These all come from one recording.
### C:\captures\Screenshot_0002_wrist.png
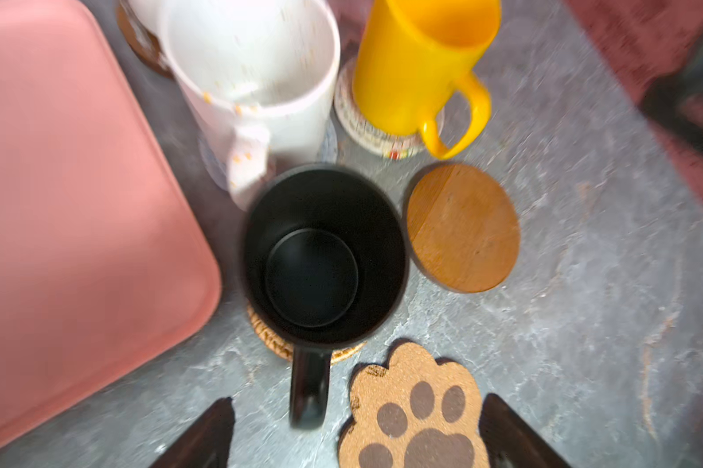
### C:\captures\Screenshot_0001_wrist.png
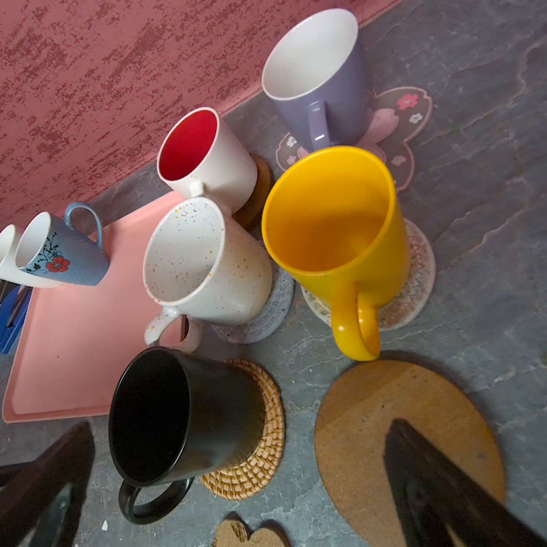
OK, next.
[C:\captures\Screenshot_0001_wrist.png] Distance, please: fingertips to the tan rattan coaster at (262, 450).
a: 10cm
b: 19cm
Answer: b
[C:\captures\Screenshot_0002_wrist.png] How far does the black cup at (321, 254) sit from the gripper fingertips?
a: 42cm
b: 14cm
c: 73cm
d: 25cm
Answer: b
